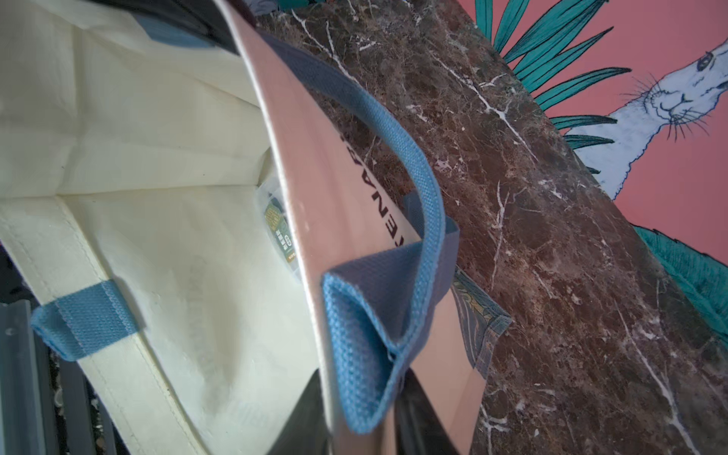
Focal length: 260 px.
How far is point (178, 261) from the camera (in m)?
0.23
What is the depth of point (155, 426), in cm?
18.1
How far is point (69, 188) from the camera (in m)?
0.18
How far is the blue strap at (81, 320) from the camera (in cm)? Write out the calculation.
True size ~ 4.0 cm
Edges: (70, 294), (95, 352)
Size in pixels = sqrt((95 - 70)**2 + (352 - 294)**2) = 63 px
Distance = focal length * true size / size in pixels = 260 * 4.0 / 63 = 16.5 cm
